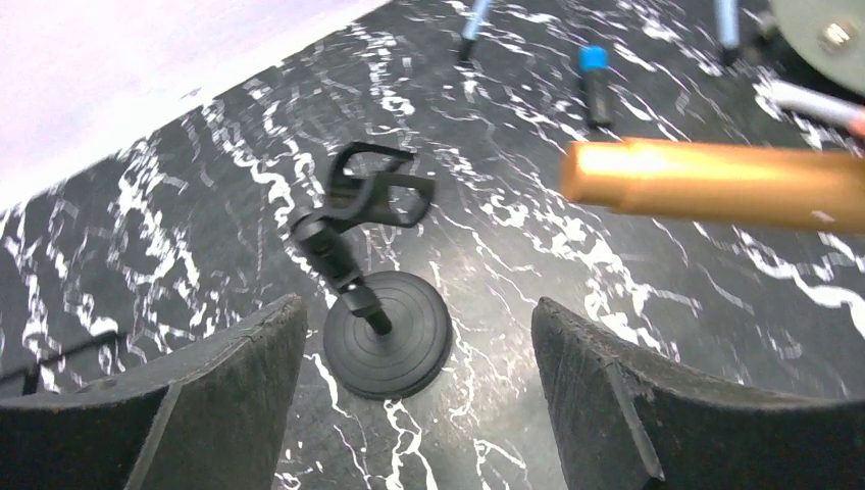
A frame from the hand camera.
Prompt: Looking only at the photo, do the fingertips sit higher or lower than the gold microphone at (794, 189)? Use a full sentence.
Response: In the photo, the fingertips appear lower than the gold microphone at (794, 189).

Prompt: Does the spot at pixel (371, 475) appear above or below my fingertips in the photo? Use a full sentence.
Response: In the photo, the spot at pixel (371, 475) is below the fingertips.

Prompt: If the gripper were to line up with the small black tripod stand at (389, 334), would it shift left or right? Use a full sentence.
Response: Compared with the jaws, the small black tripod stand at (389, 334) is off to the left.

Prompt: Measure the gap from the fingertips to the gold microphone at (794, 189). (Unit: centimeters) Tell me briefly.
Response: Distance from the fingertips to the gold microphone at (794, 189): 14.7cm.

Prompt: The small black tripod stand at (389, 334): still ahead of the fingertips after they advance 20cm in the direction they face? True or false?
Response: False

